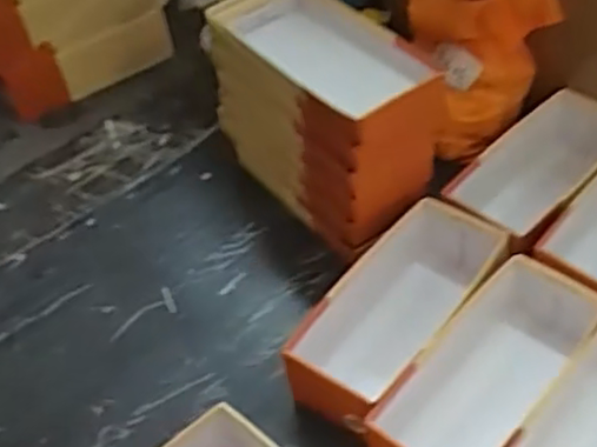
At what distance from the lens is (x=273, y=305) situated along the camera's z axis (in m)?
1.02

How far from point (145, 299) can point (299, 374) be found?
0.971 ft

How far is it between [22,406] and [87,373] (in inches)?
3.01

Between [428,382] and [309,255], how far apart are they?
0.27 meters

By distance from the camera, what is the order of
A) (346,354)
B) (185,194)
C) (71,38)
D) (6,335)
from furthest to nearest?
(71,38), (185,194), (6,335), (346,354)

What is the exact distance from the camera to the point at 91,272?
3.616 ft

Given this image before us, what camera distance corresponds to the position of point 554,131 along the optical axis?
1082mm

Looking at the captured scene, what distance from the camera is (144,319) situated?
1.03 m

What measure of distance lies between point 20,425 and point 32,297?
19.5 cm

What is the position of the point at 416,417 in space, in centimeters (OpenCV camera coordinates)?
(13.0, 21.4, 86.7)

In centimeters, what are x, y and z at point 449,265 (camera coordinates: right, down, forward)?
(19.5, 5.4, 101.4)

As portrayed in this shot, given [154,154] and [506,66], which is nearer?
[506,66]

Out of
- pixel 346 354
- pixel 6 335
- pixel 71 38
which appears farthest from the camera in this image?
pixel 71 38

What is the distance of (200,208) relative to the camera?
3.786ft

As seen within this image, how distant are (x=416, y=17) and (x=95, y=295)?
0.57 metres

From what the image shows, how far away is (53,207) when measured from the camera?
47.13 inches

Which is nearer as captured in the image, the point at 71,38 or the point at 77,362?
the point at 77,362

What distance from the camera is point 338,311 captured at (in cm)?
90.0

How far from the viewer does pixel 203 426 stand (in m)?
0.81

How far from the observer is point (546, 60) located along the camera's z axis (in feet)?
3.78

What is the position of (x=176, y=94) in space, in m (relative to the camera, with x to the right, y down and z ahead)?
(-0.194, -0.207, 1.316)

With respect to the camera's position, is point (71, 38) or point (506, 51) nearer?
point (506, 51)

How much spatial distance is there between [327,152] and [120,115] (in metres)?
0.54
